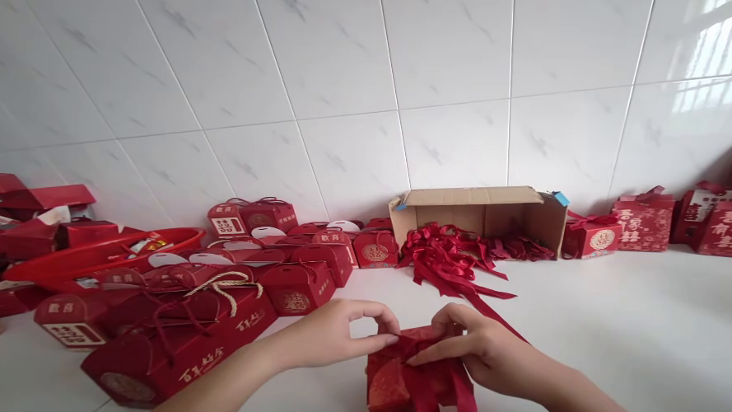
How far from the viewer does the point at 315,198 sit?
0.80m

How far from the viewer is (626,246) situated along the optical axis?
49.1 cm

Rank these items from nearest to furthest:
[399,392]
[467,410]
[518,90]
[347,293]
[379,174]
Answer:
[467,410] < [399,392] < [518,90] < [379,174] < [347,293]

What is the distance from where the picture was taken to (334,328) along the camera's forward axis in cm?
22.6

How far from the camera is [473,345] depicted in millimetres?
188

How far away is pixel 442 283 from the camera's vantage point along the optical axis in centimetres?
47.7

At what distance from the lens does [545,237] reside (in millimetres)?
537

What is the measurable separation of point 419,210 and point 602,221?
436 mm

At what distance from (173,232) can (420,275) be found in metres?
0.83

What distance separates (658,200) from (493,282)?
443mm

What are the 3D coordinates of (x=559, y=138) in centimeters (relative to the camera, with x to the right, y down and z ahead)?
(45.2, -21.5, 56.6)

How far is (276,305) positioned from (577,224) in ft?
2.08

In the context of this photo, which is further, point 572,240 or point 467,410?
point 572,240

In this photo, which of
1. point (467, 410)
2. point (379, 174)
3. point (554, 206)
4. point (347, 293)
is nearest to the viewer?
point (467, 410)

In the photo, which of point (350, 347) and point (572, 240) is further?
point (572, 240)

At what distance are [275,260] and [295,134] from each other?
16.51 inches

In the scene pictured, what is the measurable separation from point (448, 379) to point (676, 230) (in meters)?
0.74

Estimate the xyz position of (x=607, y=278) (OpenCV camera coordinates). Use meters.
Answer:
(0.450, 0.176, 0.393)

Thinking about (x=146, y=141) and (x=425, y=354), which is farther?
(x=146, y=141)

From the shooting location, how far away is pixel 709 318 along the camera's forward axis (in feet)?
0.82

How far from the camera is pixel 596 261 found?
1.520 feet

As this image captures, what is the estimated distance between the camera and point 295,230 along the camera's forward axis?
773 mm

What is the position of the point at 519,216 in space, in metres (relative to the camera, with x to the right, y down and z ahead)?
(0.400, 0.032, 0.621)
